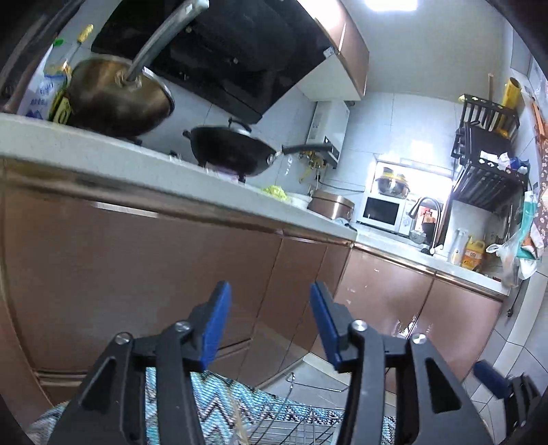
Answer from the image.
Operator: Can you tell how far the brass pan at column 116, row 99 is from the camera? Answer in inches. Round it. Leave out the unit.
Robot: 11
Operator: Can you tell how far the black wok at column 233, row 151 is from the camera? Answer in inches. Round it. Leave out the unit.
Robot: 24
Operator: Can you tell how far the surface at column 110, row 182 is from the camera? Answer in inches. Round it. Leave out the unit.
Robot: 8
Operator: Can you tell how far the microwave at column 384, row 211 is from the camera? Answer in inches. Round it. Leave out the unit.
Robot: 54
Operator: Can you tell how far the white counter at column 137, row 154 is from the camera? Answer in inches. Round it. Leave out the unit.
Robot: 8
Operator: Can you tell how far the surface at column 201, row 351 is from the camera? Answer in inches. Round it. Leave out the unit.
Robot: 3
